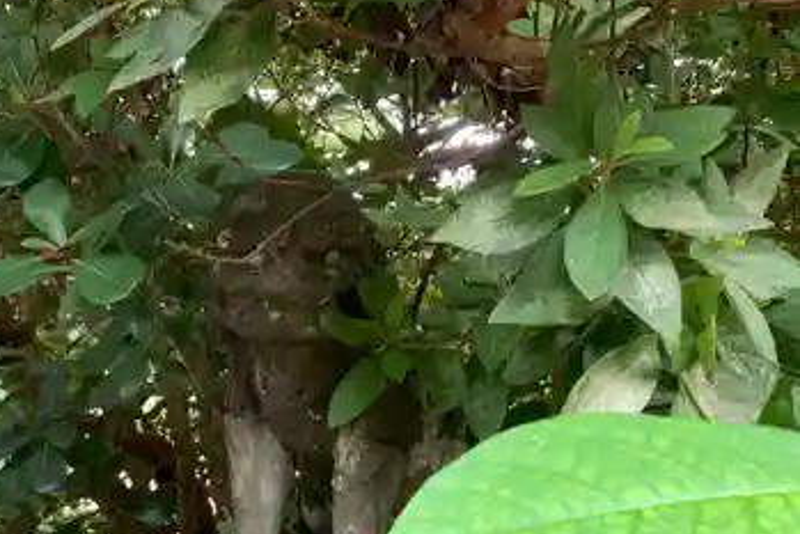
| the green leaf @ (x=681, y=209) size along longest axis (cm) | 13 |
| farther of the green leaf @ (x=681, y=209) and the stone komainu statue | stone komainu statue |
